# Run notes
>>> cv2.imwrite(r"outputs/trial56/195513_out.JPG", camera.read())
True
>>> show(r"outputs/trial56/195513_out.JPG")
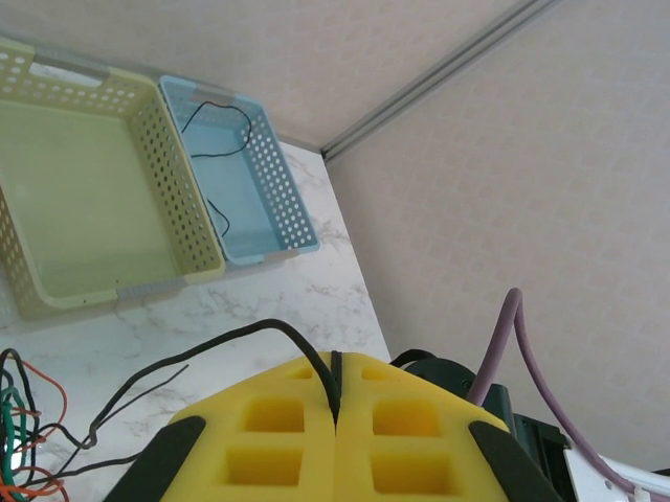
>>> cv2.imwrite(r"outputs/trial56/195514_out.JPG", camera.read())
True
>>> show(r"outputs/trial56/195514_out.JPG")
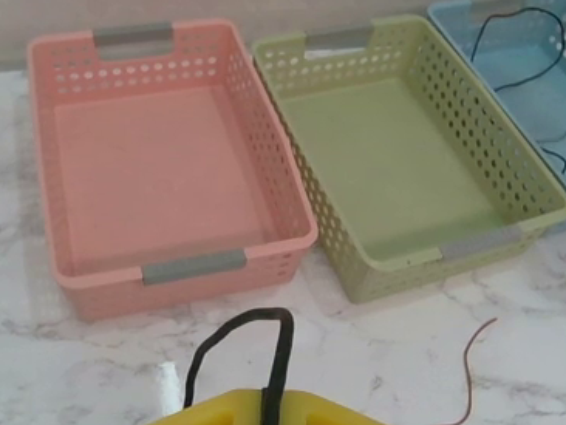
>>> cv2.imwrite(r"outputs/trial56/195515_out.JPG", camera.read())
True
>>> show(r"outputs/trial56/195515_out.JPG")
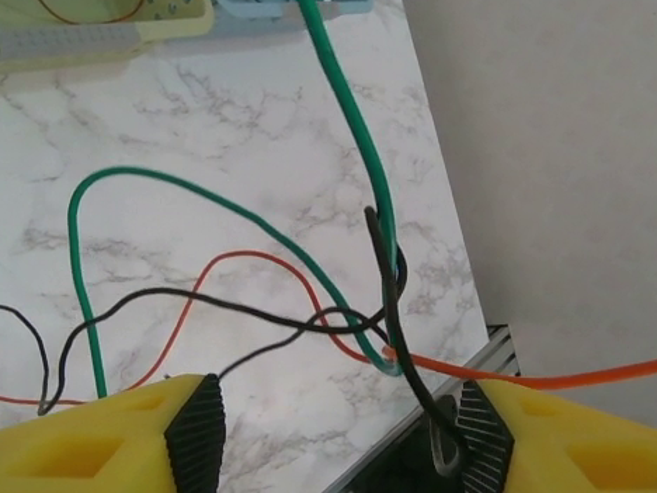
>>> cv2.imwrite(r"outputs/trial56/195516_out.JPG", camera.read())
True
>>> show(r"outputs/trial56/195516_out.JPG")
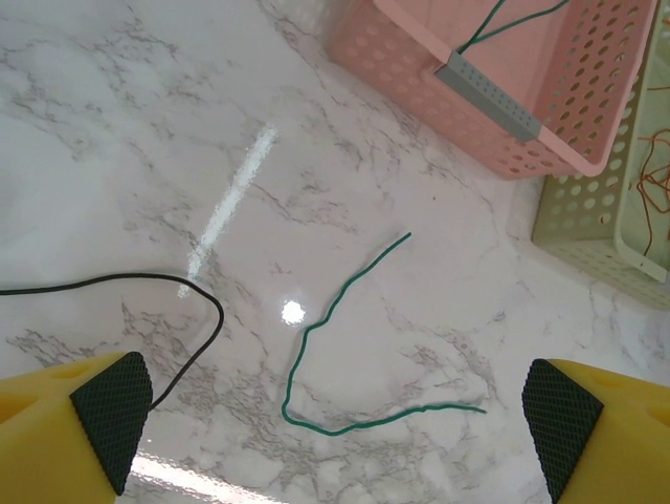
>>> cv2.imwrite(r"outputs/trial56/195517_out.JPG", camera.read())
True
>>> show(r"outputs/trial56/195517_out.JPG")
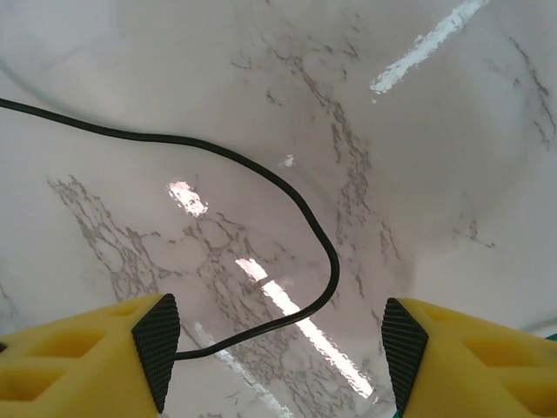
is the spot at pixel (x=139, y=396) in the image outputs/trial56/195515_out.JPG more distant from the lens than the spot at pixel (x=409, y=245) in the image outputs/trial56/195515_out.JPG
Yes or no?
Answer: No.
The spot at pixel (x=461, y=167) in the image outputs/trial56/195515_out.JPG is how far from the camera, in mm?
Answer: The camera is 812mm from the spot at pixel (x=461, y=167) in the image outputs/trial56/195515_out.JPG.
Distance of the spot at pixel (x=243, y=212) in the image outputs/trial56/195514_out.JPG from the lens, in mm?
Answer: Around 590mm.
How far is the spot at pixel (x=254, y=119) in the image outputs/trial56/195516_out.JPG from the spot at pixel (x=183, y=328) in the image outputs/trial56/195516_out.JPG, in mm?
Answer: Straight line: 144mm.
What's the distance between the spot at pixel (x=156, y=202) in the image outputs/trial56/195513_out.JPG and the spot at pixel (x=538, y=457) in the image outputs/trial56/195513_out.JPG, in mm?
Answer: 530mm or so.
